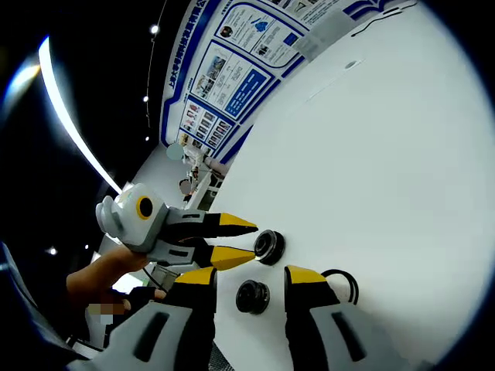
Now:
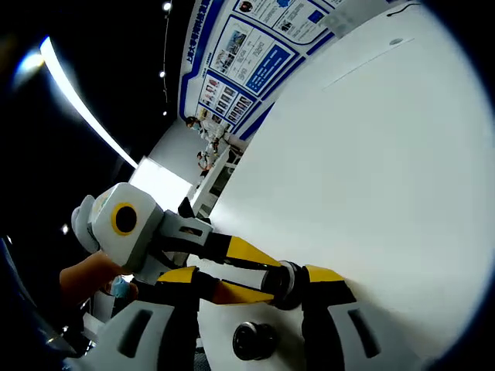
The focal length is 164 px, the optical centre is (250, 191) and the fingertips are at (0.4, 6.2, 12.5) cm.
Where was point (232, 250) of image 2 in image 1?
[223, 220]
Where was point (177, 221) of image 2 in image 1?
[179, 212]
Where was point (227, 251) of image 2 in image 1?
[219, 222]
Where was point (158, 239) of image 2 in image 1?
[165, 228]
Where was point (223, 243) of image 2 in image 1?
[215, 218]
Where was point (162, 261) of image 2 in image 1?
[169, 242]
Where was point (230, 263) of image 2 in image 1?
[222, 234]
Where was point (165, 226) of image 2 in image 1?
[170, 218]
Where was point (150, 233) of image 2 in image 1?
[160, 222]
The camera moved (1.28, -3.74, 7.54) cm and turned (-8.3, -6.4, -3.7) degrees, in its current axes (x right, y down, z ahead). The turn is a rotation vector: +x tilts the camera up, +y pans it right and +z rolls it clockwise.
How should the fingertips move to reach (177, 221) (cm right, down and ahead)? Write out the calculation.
Match in image 1: (179, 212)
Lens distortion: small
Without the rotation = (179, 212) rotated by (8.3, 6.4, 3.7) degrees = (200, 184)
Parallax in y = 184 - 221 = -37 px
Pixels from centre = 184 - 191 = -7 px
Depth = (focal length · move down - pixels from centre · move ahead) / parallax = (164 · (-3.74) - (-7) · 7.54) / (-37) = (-613.36 - (-52.78)) / (-37) = -560.58 / (-37) = 15.2 cm
Right of the camera ≈ -7.4 cm
Down from the camera ≈ 3.0 cm
Offset = (right, down, depth) - fingertips = (-7.4, 3.0, 15.2) - (0.4, 6.2, 12.5) = (-7.8, -3.2, 2.7) cm
Between the fingers? no
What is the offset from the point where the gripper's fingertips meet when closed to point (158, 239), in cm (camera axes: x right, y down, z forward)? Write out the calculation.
Match in image 1: (165, 228)
Lens distortion: too large to triangulate
Estimated depth ≈ 13.8 cm
Right of the camera ≈ -9.0 cm
Down from the camera ≈ 4.8 cm
Offset = (right, down, depth) - fingertips = (-9.0, 4.8, 13.8) - (0.4, 6.2, 12.5) = (-9.4, -1.4, 1.3) cm
Between the fingers? no
